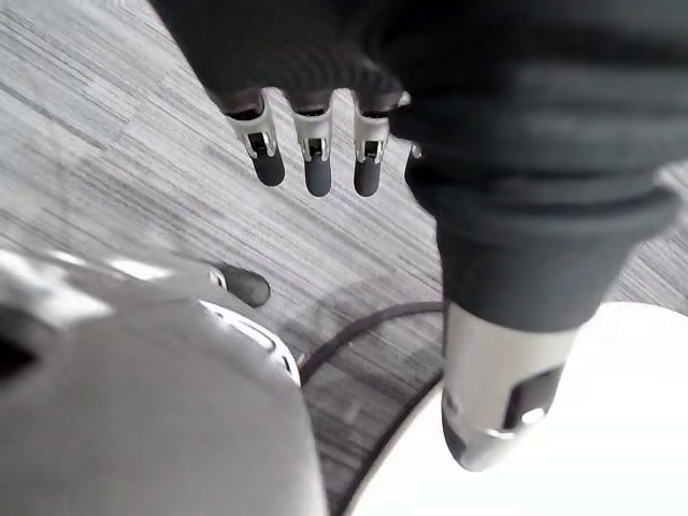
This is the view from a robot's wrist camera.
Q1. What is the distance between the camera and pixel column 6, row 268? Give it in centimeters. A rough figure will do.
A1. Somewhere near 14 cm.

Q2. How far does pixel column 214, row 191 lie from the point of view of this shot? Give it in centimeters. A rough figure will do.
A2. About 57 cm from the camera.

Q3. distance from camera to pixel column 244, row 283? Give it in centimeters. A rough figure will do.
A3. Maybe 55 cm.

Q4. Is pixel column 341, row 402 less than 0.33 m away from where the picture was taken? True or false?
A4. false

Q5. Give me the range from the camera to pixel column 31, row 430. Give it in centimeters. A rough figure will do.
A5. 10 cm.

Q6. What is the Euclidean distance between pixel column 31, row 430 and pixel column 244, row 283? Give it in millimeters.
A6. Approximately 463 mm.

